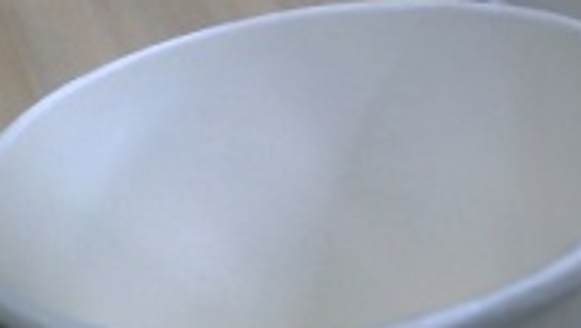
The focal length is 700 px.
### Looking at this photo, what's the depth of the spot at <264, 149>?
3.5 inches, roughly.

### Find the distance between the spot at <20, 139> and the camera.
Roughly 3.0 inches.

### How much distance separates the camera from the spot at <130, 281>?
The depth is 3.2 inches.

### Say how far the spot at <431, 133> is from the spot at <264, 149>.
0.8 inches

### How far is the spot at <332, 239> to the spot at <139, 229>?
About 1.0 inches.

